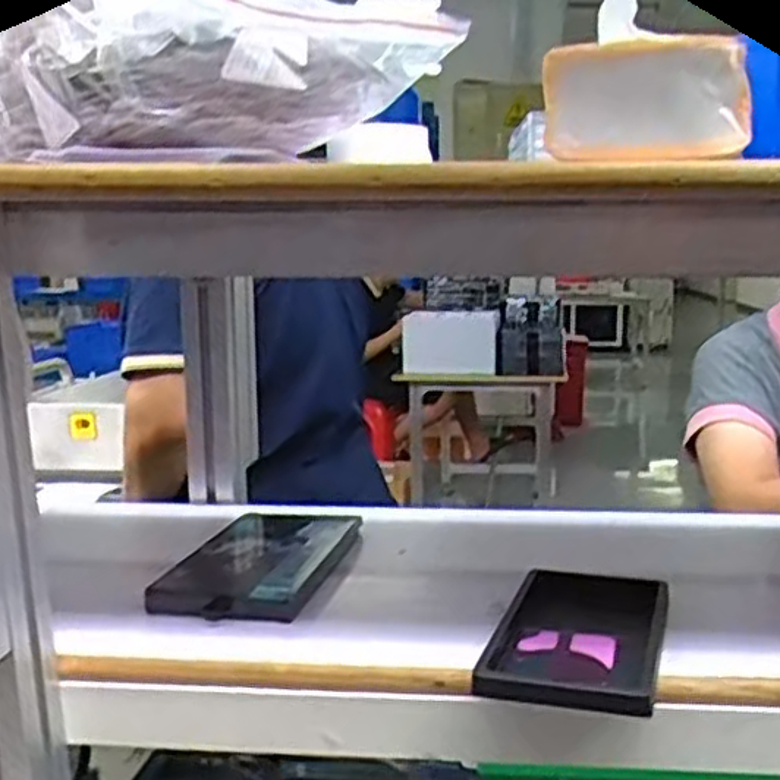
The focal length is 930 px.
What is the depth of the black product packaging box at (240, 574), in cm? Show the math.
Edges: (146, 611), (360, 518)
True span ≈ 16.7 cm
Apparent span = √((360 − 146)² + (611 − 518)²) = 233 px
Depth = focal length × true span / apparent span = 930 × 16.7 / 233 = 66.7 cm
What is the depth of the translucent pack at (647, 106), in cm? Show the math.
Edges: (544, 104), (751, 95)
True span ≈ 9.8 cm
Apparent span = √((751 − 544)² + (104 − 95)²) = 207 px
Depth = focal length × true span / apparent span = 930 × 9.8 / 207 = 44.0 cm
